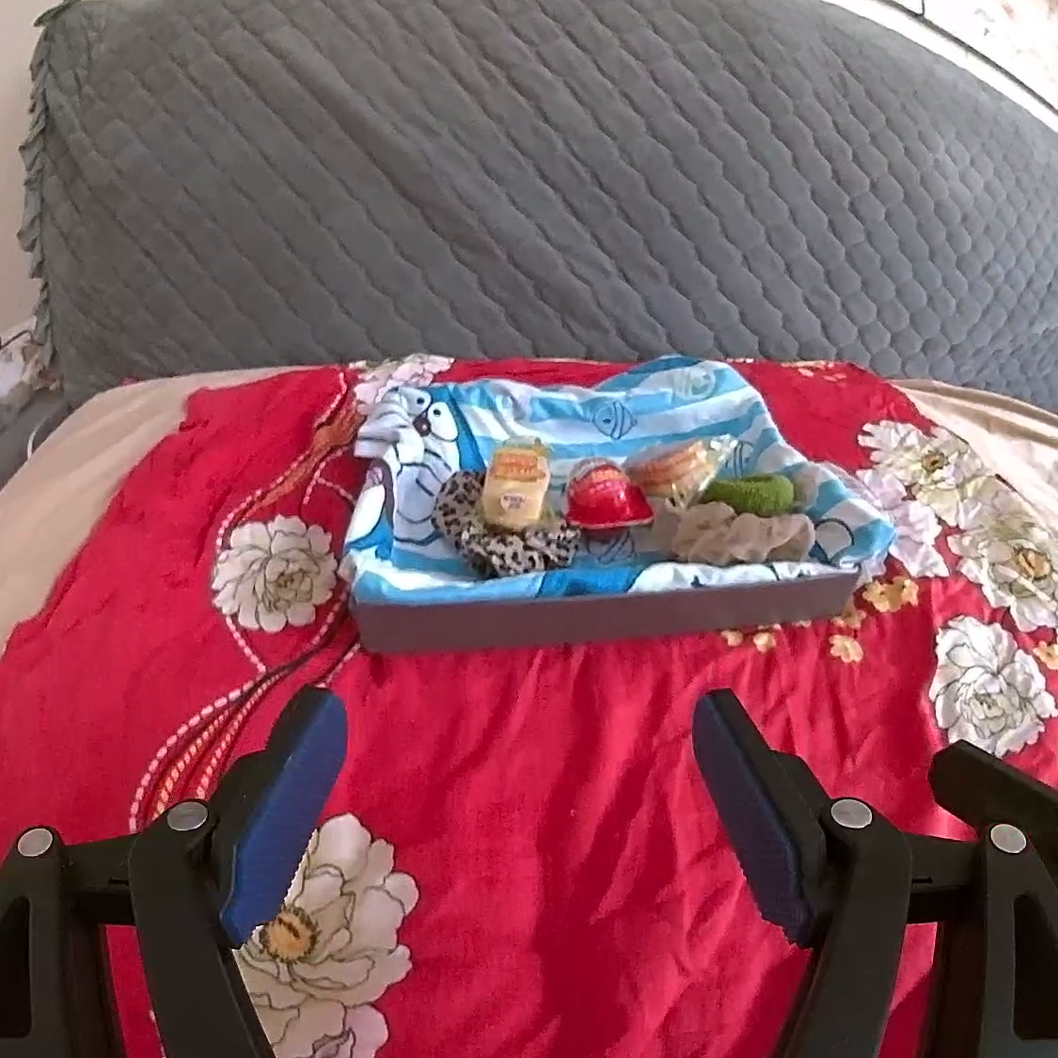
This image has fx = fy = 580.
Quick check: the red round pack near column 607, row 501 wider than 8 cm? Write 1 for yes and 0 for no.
0
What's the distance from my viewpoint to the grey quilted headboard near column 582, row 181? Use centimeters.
It's 57.7 cm away.
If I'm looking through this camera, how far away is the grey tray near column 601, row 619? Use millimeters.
Looks like 311 mm.
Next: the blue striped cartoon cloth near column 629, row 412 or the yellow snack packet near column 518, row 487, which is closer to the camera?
I'd say the yellow snack packet.
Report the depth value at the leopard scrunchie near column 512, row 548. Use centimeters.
Maybe 32.9 cm.
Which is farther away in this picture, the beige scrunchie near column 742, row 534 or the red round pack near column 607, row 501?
The red round pack is the farther one.
